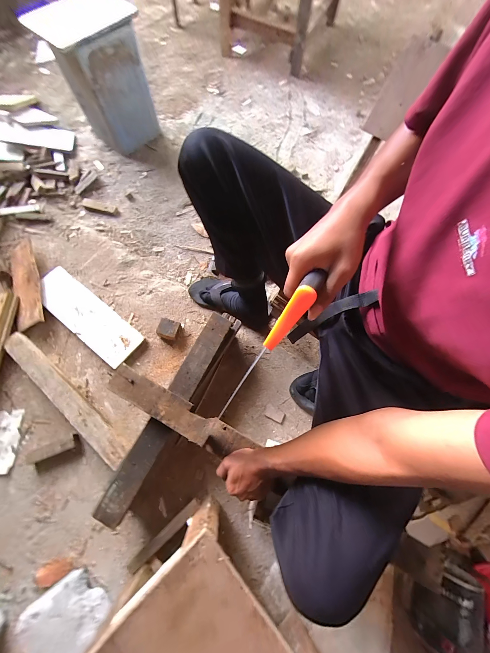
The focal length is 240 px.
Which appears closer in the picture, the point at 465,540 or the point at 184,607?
the point at 184,607

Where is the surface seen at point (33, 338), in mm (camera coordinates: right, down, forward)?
(-631, 36, 703)

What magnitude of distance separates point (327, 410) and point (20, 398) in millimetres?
795

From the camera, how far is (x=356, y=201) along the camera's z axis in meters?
0.276

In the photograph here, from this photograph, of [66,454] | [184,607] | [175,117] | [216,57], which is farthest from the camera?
[216,57]

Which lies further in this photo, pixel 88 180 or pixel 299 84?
pixel 299 84

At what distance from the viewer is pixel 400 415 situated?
26.3 centimetres

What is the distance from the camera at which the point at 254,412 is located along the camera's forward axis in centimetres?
65.4

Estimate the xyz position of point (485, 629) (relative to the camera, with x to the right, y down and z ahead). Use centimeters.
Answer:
(44.3, 55.9, 43.4)

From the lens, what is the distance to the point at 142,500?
57.2 cm

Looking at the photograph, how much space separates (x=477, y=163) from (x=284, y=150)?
46.29 inches

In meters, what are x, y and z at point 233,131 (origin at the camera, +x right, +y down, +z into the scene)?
(-0.059, -0.972, 1.176)

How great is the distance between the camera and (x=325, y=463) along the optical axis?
32.1cm

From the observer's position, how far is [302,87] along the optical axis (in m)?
1.285

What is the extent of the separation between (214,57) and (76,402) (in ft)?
6.224

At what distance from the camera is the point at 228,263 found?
1.766ft

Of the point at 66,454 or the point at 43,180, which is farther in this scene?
the point at 43,180

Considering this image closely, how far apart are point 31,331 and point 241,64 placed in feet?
5.681

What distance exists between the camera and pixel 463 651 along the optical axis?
432 mm

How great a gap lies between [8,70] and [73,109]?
52.8 centimetres

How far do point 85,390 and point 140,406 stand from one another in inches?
10.65

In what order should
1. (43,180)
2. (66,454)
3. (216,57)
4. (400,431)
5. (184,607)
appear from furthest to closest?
(216,57)
(43,180)
(66,454)
(184,607)
(400,431)

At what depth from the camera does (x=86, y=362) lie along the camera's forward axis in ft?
2.247
